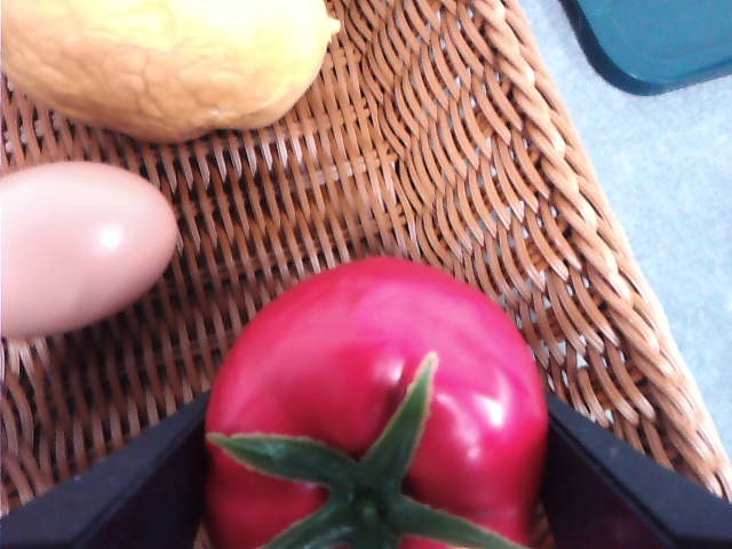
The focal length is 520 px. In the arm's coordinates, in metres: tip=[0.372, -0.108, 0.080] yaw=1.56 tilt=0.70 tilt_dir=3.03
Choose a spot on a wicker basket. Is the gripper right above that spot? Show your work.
Wicker basket: pixel (504, 170)
Going straight down, the gripper lands at: (378, 399)
Offset right in the image: about 0.037 m
Offset up in the image: about 0.064 m
Image right, in the arm's axes = (cos(yaw), sin(yaw)) = (cos(1.56), sin(1.56)) = (0.011, 1.000)
Image up, in the arm's axes = (-sin(yaw), cos(yaw)) = (-1.000, 0.011)
Move = offset right * image right + offset up * image up = 0.037 * (0.011, 1.000) + 0.064 * (-1.000, 0.011) = (-0.064, 0.038) m
Target = tip + move = (0.372, -0.108) + (-0.064, 0.038) = (0.308, -0.070) m
Distance to move = sqrt((-0.064)^2 + 0.038^2) = 0.074 m
Lined up (within 0.02 m)? 0.074 >= 0.02, so no
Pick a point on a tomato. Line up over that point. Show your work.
Tomato: pixel (378, 389)
Going straight down, the gripper lands at: (378, 399)
Offset right in the image: about -0.003 m
Offset up in the image: about -0.002 m
Image right, in the arm's axes = (cos(yaw), sin(yaw)) = (cos(1.56), sin(1.56)) = (0.011, 1.000)
Image up, in the arm's axes = (-sin(yaw), cos(yaw)) = (-1.000, 0.011)
Move = offset right * image right + offset up * image up = -0.003 * (0.011, 1.000) + (-0.002) * (-1.000, 0.011) = (0.002, -0.003) m
Target = tip + move = (0.372, -0.108) + (0.002, -0.003) = (0.374, -0.111) m
Distance to move = sqrt(0.002^2 + (-0.003)^2) = 0.004 m
Lined up before moving (within 0.02 m)? 0.004 < 0.02, so yes
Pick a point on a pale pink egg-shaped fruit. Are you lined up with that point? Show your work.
Pale pink egg-shaped fruit: pixel (73, 246)
Going straight down, the gripper lands at: (378, 399)
Offset right in the image: about -0.076 m
Offset up in the image: about 0.038 m
Image right, in the arm's axes = (cos(yaw), sin(yaw)) = (cos(1.56), sin(1.56)) = (0.011, 1.000)
Image up, in the arm's axes = (-sin(yaw), cos(yaw)) = (-1.000, 0.011)
Move = offset right * image right + offset up * image up = -0.076 * (0.011, 1.000) + 0.038 * (-1.000, 0.011) = (-0.039, -0.076) m
Target = tip + move = (0.372, -0.108) + (-0.039, -0.076) = (0.333, -0.184) m
Distance to move = sqrt((-0.039)^2 + (-0.076)^2) = 0.085 m
Lined up (within 0.02 m)? 0.085 >= 0.02, so no
